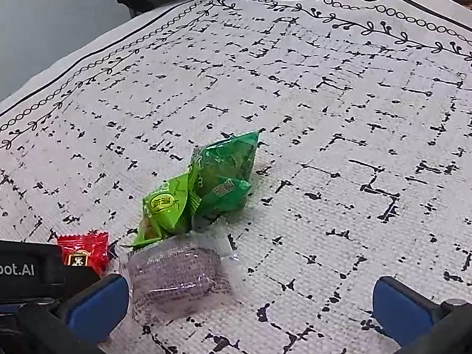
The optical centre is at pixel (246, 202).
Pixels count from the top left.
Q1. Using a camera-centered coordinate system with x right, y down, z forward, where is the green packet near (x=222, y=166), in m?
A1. (-0.015, -0.010, 0.215)

